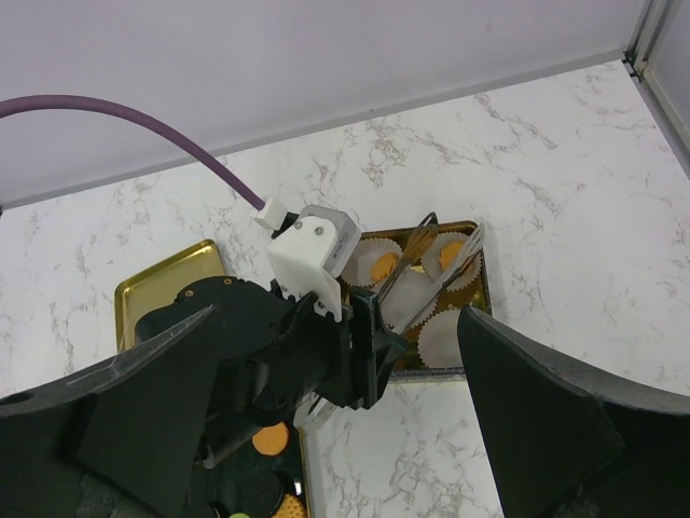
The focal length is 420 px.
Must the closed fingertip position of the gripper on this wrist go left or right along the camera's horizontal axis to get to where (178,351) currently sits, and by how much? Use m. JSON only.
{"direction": "left", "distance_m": 0.041}

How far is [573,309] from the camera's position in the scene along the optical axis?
459mm

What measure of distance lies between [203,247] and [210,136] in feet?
0.723

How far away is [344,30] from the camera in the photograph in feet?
1.876

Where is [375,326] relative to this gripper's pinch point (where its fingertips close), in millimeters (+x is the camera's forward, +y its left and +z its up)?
(167, -26, -29)

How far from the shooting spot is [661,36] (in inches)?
22.44

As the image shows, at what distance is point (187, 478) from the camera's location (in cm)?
11.6

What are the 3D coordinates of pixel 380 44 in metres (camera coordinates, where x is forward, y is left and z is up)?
(0.595, -0.052, 0.305)

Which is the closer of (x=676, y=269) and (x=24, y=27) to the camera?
(x=676, y=269)

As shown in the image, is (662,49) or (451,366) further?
(662,49)

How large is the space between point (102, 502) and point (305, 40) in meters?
0.613

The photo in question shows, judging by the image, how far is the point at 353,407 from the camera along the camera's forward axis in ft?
1.058

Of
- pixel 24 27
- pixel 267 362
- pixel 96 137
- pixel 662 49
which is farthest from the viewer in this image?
pixel 96 137

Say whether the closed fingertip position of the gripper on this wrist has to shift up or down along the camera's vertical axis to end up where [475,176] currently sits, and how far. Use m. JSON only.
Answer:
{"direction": "up", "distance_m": 0.134}

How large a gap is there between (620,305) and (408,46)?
436 mm

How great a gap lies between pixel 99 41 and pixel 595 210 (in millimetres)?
676

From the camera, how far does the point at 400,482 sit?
0.427 metres

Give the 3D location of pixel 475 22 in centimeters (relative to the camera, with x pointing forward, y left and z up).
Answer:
(57.2, -18.2, 32.6)

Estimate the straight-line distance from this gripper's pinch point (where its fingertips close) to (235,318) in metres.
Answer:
0.084

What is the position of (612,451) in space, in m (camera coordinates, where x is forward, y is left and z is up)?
(0.064, -0.041, -0.029)

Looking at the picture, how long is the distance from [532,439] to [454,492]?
378 mm

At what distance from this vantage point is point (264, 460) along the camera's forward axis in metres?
0.467

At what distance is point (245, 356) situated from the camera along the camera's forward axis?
0.653 ft

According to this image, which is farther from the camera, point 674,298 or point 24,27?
point 24,27

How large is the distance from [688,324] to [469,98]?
407 mm

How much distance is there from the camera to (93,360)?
0.597 metres

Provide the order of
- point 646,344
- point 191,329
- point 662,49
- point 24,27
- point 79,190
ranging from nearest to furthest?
point 191,329, point 646,344, point 24,27, point 662,49, point 79,190
